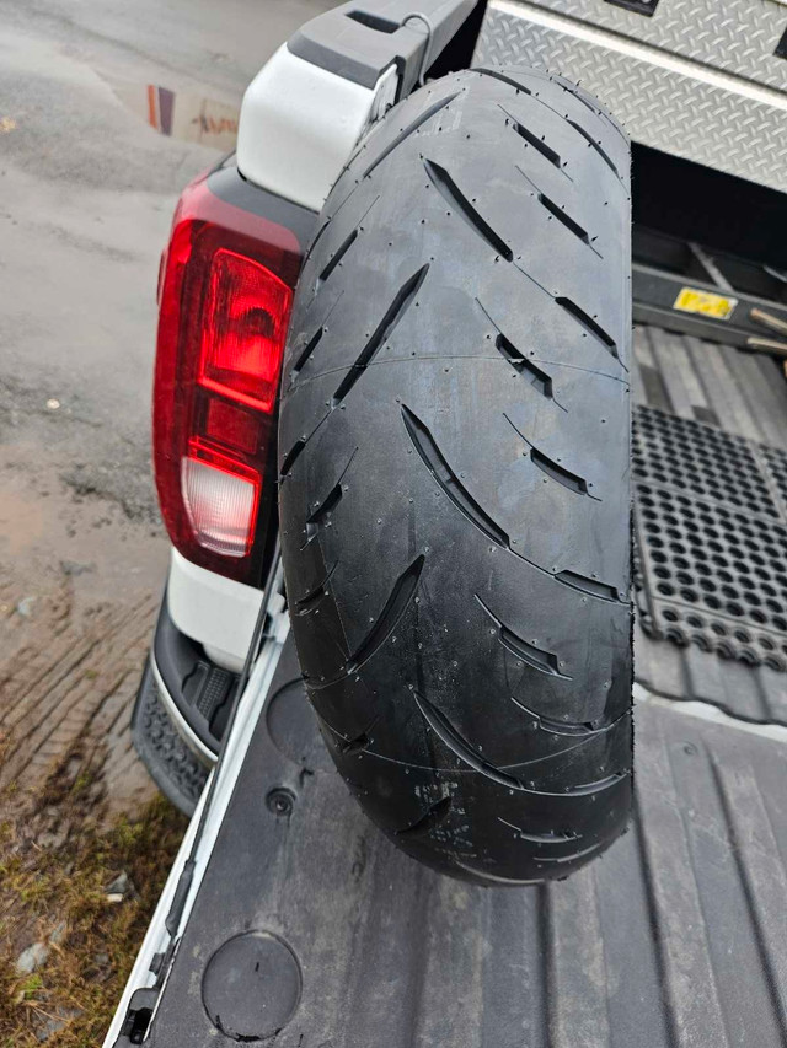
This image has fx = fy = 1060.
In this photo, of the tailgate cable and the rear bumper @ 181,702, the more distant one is the rear bumper.
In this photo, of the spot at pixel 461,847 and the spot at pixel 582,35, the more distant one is the spot at pixel 582,35.
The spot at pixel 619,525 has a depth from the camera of 29.0 in.
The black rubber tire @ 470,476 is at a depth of 27.9 in.
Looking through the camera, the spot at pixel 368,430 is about 28.6 in away.
